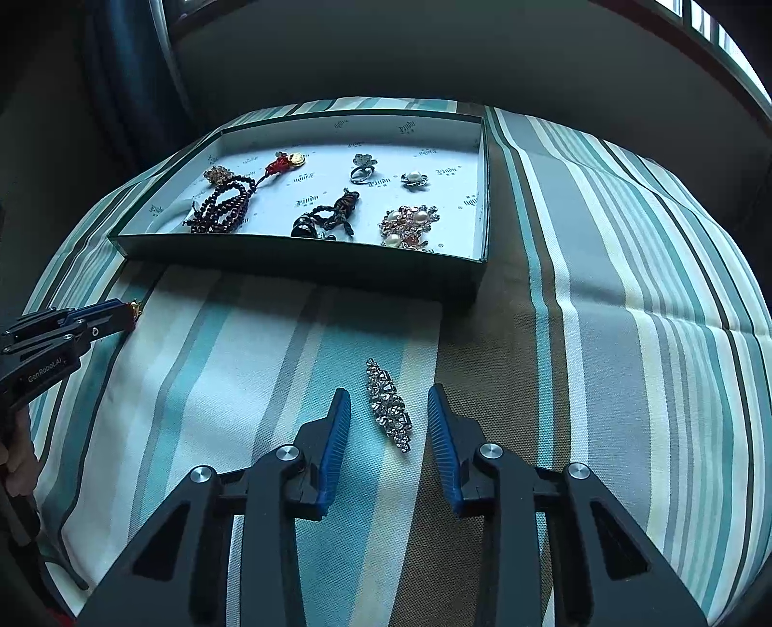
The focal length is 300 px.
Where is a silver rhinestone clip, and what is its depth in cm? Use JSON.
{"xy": [389, 404], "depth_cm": 12.2}
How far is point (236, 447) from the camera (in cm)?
11.7
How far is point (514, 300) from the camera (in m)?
0.152
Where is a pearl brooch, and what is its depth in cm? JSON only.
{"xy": [410, 224], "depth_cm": 16.5}
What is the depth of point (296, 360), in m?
0.141
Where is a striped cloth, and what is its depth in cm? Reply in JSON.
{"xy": [627, 338], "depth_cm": 13.2}
